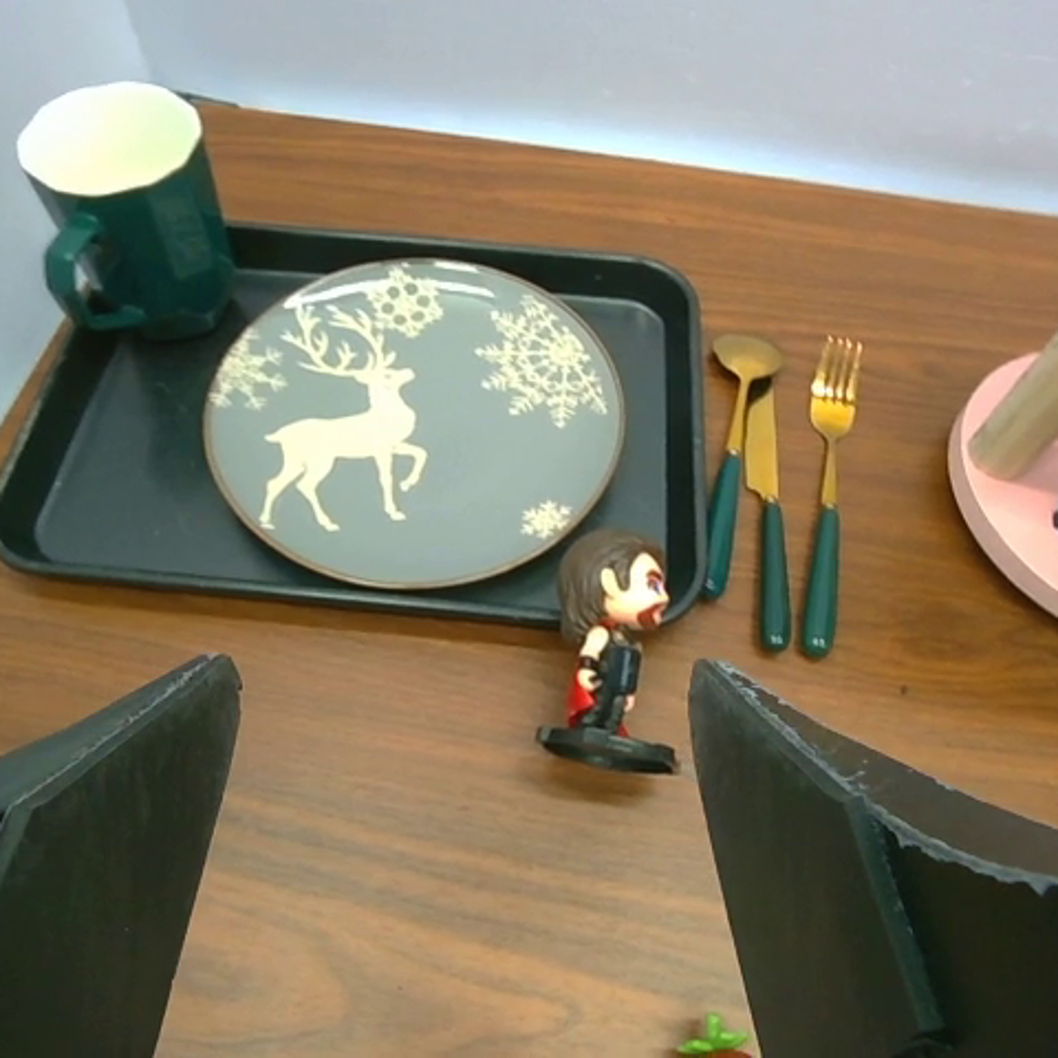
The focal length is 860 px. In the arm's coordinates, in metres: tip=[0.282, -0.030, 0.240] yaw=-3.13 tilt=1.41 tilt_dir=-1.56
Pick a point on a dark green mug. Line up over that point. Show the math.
Dark green mug: pixel (111, 155)
Going straight down, the gripper lands at: (476, 905)
Offset right in the image ≈ -0.175 m
Offset up in the image ≈ 0.308 m
Image right, in the arm's axes = (cos(yaw), sin(yaw)) = (cos(-3.13), sin(-3.13)) = (-1.000, -0.012)
Image up, in the arm's axes = (-sin(yaw), cos(yaw)) = (0.012, -1.000)
Move = offset right × image right + offset up × image up = -0.175 × (-1.000, -0.012) + 0.308 × (0.012, -1.000) = (0.179, -0.306) m
Goal = tip + move = (0.282, -0.030) + (0.179, -0.306) = (0.461, -0.336) m
Distance to move = √(0.179² + (-0.306)²) = 0.355 m
Lined up before moving (within 0.02 m)? 0.355 ≥ 0.02, so no
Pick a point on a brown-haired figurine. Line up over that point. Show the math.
Brown-haired figurine: pixel (611, 571)
Going straight down, the gripper lands at: (476, 905)
Offset right in the image ≈ 0.054 m
Offset up in the image ≈ 0.116 m
Image right, in the arm's axes = (cos(yaw), sin(yaw)) = (cos(-3.13), sin(-3.13)) = (-1.000, -0.012)
Image up, in the arm's axes = (-sin(yaw), cos(yaw)) = (0.012, -1.000)
Move = offset right × image right + offset up × image up = 0.054 × (-1.000, -0.012) + 0.116 × (0.012, -1.000) = (-0.053, -0.117) m
Goal = tip + move = (0.282, -0.030) + (-0.053, -0.117) = (0.229, -0.147) m
Distance to move = √((-0.053)² + (-0.117)²) = 0.128 m
Lined up before moving (within 0.02 m)? 0.128 ≥ 0.02, so no
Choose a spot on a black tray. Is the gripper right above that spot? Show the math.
Black tray: pixel (106, 497)
Going straight down, the gripper lands at: (476, 905)
Offset right in the image ≈ -0.191 m
Offset up in the image ≈ 0.191 m
Image right, in the arm's axes = (cos(yaw), sin(yaw)) = (cos(-3.13), sin(-3.13)) = (-1.000, -0.012)
Image up, in the arm's axes = (-sin(yaw), cos(yaw)) = (0.012, -1.000)
Move = offset right × image right + offset up × image up = -0.191 × (-1.000, -0.012) + 0.191 × (0.012, -1.000) = (0.193, -0.189) m
Goal = tip + move = (0.282, -0.030) + (0.193, -0.189) = (0.475, -0.219) m
Distance to move = √(0.193² + (-0.189)²) = 0.270 m
Lined up (within 0.02 m)? 0.270 ≥ 0.02, so no
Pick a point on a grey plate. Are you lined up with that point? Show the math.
Grey plate: pixel (415, 424)
Going straight down, the gripper lands at: (476, 905)
Offset right in the image ≈ -0.035 m
Offset up in the image ≈ 0.234 m
Image right, in the arm's axes = (cos(yaw), sin(yaw)) = (cos(-3.13), sin(-3.13)) = (-1.000, -0.012)
Image up, in the arm's axes = (-sin(yaw), cos(yaw)) = (0.012, -1.000)
Move = offset right × image right + offset up × image up = -0.035 × (-1.000, -0.012) + 0.234 × (0.012, -1.000) = (0.038, -0.234) m
Goal = tip + move = (0.282, -0.030) + (0.038, -0.234) = (0.320, -0.264) m
Distance to move = √(0.038² + (-0.234)²) = 0.237 m
Lined up (within 0.02 m)? 0.237 ≥ 0.02, so no
